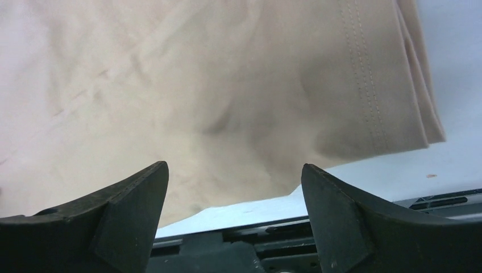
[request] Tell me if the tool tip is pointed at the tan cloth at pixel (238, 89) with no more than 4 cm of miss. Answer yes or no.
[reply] yes
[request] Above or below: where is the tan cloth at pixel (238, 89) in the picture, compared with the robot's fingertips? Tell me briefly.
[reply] The tan cloth at pixel (238, 89) appears above the robot's fingertips in the picture.
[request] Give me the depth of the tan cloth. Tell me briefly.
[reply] About 15.0 cm from the camera.
